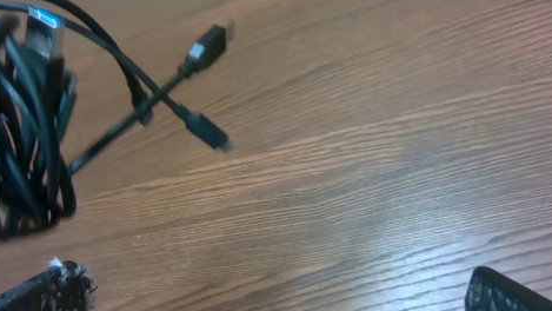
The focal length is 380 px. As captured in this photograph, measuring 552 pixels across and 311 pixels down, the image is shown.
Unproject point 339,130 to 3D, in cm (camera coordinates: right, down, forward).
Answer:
(8.1, -3.2, 48.4)

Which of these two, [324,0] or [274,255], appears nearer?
[274,255]

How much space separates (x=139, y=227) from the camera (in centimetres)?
53.4

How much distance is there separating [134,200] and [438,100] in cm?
43.6

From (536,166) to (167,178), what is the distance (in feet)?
1.496

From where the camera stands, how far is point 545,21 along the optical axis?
1.455 feet

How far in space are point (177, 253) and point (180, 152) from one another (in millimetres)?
156

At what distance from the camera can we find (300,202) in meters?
0.455

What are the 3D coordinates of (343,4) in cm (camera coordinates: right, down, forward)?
(10.7, -24.1, 59.7)

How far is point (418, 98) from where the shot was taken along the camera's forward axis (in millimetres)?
461

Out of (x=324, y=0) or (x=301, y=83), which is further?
(x=324, y=0)

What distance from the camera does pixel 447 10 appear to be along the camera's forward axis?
51.0 cm

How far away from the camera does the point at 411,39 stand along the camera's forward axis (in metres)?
0.509

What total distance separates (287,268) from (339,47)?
1.053ft

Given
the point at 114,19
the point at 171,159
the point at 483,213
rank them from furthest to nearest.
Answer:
the point at 114,19 > the point at 171,159 > the point at 483,213

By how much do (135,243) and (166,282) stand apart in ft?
0.271

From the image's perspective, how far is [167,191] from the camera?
0.547m

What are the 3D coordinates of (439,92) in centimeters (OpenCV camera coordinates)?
(19.7, -7.6, 45.3)

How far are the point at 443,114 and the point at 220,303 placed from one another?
33.3cm

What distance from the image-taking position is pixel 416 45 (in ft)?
1.647

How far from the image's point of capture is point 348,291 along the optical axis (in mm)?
385

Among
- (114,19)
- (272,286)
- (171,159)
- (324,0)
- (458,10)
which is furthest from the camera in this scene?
(114,19)

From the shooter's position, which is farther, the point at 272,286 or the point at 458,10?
the point at 458,10
